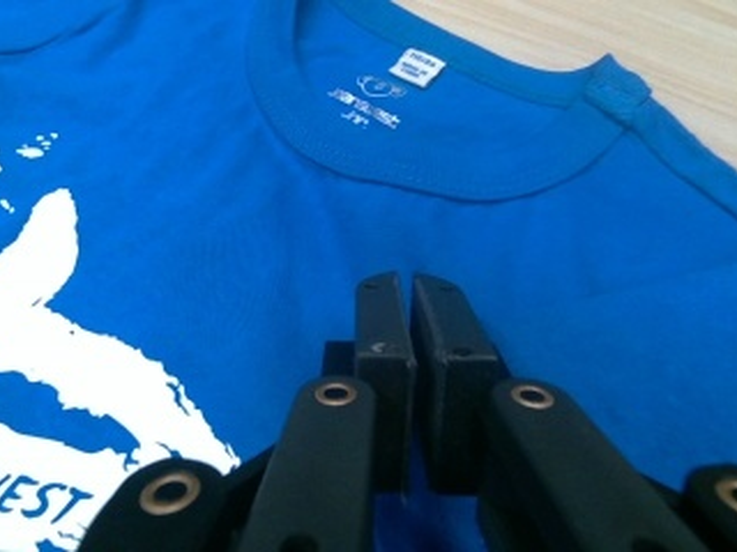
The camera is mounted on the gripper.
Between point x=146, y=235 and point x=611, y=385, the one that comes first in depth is point x=611, y=385.
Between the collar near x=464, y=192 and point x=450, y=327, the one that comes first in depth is point x=450, y=327.
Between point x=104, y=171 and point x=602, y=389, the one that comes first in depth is point x=602, y=389.
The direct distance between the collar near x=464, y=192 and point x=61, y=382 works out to 10.9cm.
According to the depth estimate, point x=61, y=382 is 11.1cm from the camera.
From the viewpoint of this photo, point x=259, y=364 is 11.3cm away.
